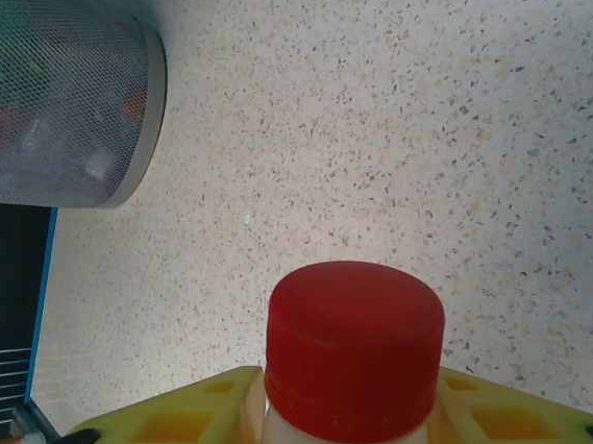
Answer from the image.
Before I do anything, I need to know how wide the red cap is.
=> 2.7 cm
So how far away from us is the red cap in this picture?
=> 6.0 cm
